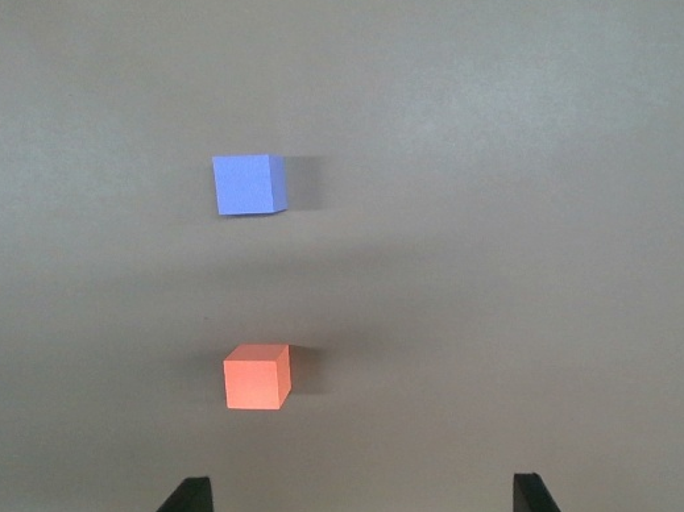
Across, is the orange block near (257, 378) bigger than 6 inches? no
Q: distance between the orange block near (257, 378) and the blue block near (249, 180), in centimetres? roughly 22.3 centimetres
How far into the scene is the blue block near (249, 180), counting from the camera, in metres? roughly 0.529 metres
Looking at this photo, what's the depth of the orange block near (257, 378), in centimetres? roughly 58.9 centimetres
